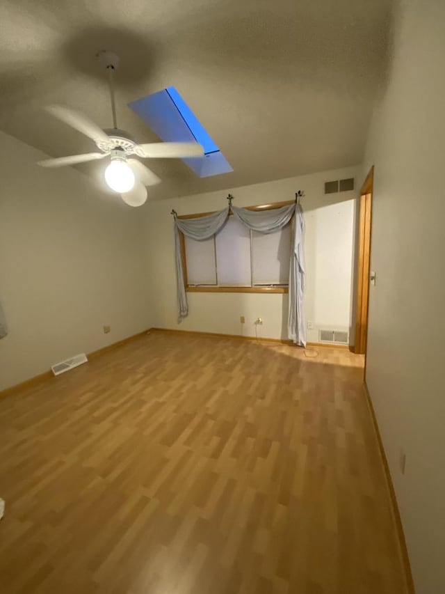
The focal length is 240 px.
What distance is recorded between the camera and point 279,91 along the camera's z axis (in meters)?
1.85

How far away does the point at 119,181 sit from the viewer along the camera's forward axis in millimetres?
1698

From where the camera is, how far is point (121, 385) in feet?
8.49

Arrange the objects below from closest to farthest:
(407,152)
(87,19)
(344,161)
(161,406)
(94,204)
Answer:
(407,152) → (87,19) → (161,406) → (344,161) → (94,204)

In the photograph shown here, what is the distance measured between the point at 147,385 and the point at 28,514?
1.31 m

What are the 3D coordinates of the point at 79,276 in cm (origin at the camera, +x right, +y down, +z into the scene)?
(-193, -28, 322)

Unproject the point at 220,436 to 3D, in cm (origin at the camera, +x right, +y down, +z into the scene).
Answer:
(-1, 103, 176)

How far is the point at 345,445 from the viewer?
5.32 feet

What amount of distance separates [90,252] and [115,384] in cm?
186

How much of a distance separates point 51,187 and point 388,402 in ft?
12.8

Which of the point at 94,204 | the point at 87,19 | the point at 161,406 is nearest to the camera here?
the point at 87,19

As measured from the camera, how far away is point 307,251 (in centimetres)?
313

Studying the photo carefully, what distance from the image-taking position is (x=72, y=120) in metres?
1.39

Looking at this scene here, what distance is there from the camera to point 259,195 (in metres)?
3.29

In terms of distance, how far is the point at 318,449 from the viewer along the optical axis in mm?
1597

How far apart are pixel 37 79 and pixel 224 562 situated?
3328 mm

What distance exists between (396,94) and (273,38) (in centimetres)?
84

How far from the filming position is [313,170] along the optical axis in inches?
115

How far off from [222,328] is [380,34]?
10.9 ft

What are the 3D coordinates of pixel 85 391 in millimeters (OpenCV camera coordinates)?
(-1437, 995, 2508)

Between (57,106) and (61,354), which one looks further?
(61,354)

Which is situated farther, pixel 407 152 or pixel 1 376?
pixel 1 376
